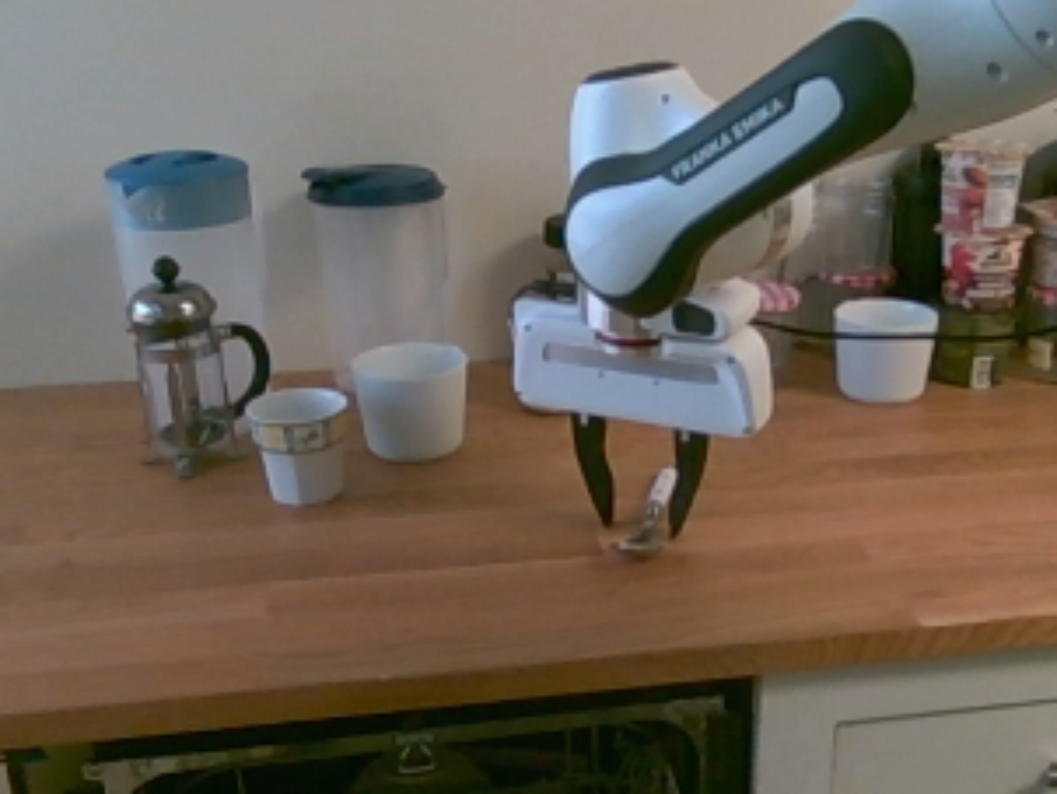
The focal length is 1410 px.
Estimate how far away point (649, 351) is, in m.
1.013
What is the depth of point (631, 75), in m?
0.916
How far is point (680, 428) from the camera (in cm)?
103.9
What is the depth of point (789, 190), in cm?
77.4
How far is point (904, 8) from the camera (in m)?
0.719
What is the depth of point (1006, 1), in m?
0.687
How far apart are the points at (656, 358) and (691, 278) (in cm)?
17.3
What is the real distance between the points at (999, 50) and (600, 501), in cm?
50.4
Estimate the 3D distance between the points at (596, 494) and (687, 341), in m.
0.171
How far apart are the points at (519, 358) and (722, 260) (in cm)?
24.8
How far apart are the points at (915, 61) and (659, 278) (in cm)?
19.5
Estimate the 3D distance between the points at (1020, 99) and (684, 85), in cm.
26.2
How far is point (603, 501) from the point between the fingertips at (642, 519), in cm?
3.4
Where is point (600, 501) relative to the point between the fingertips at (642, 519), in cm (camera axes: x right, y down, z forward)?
-3.3, -1.4, 0.1
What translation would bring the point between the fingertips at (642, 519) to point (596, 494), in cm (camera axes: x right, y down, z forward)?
-3.6, -1.9, -0.5
